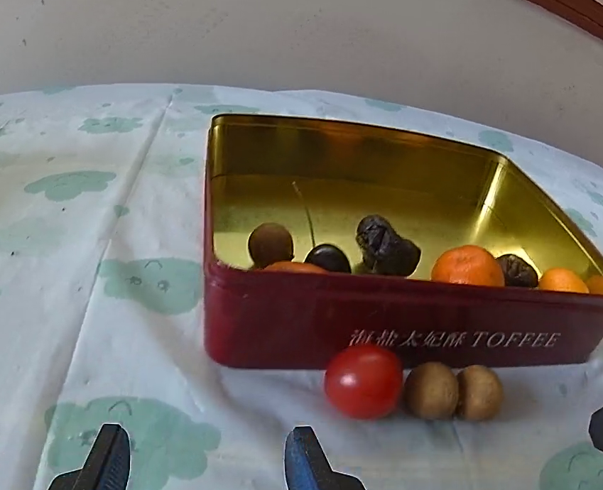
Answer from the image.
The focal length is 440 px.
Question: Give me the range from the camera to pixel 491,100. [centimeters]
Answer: 67.7 cm

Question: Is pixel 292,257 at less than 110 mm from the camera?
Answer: no

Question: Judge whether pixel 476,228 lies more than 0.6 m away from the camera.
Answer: no

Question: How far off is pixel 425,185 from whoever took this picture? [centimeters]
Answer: 35.2 cm

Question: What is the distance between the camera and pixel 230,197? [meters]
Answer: 0.294 m

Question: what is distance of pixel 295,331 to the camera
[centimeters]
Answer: 16.9 cm

